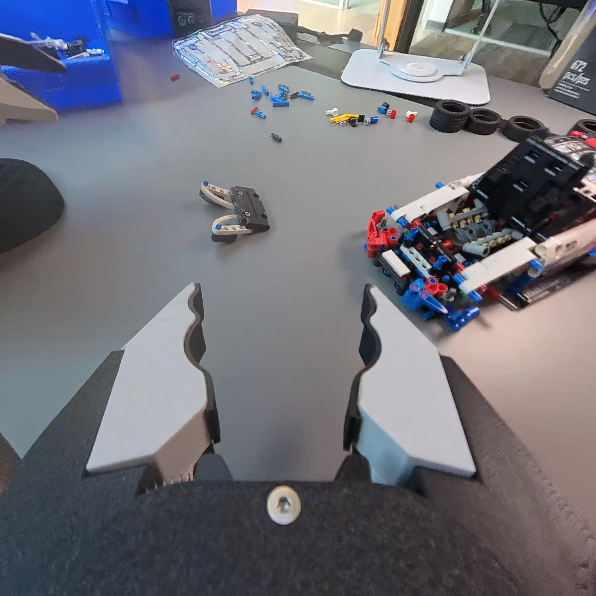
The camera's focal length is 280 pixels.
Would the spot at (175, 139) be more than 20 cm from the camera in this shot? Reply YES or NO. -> YES
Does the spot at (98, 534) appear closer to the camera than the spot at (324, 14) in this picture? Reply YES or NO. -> YES
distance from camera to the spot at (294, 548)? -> 4.3 cm
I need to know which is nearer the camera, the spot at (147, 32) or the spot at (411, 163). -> the spot at (411, 163)
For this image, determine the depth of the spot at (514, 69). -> 251.8 cm
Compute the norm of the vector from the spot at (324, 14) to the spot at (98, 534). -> 443.0 cm
